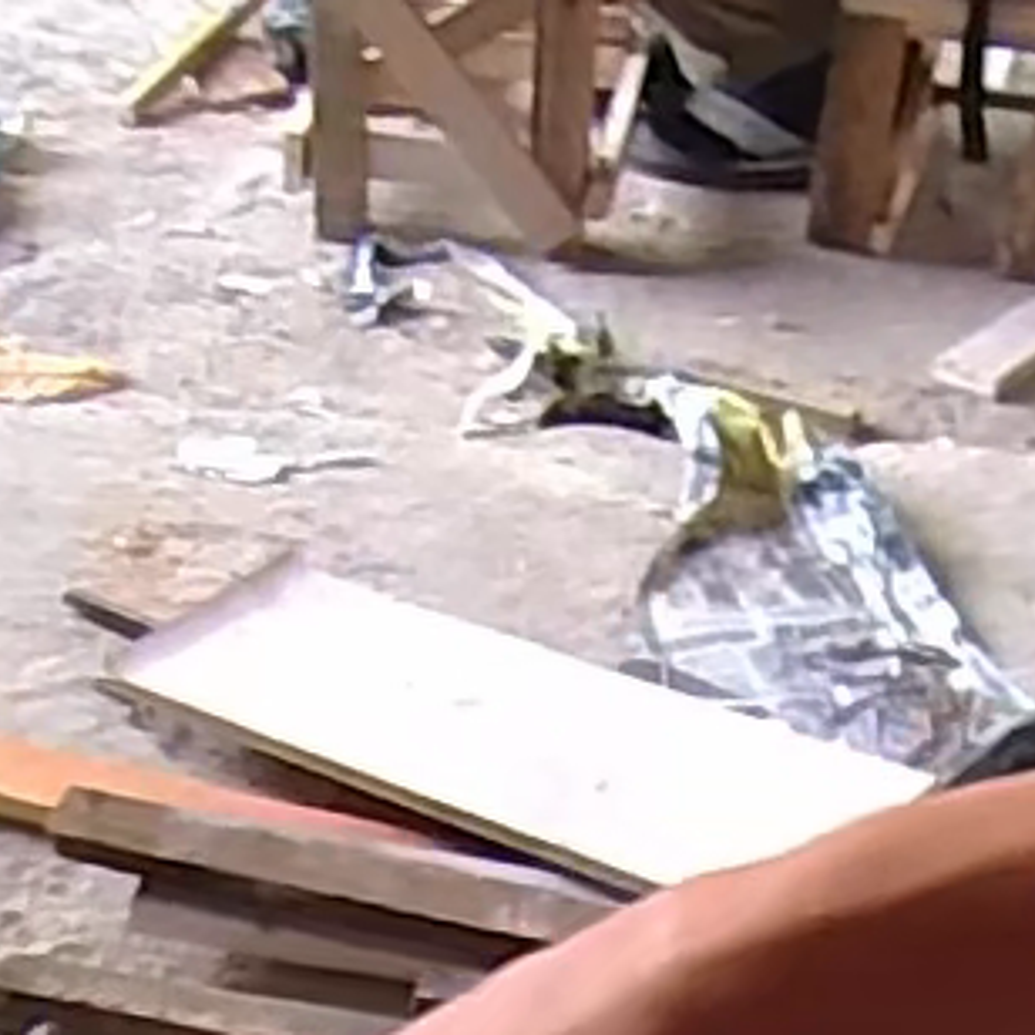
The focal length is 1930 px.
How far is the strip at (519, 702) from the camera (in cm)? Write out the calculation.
Endpoints: (110, 671), (927, 785)
Real span ≈ 42.5 cm
Apparent span = √((927 − 110)² + (785 − 671)²) = 825 px
Depth = focal length × real span ÷ apparent span = 1930 × 42.5 ÷ 825 = 99.4 cm
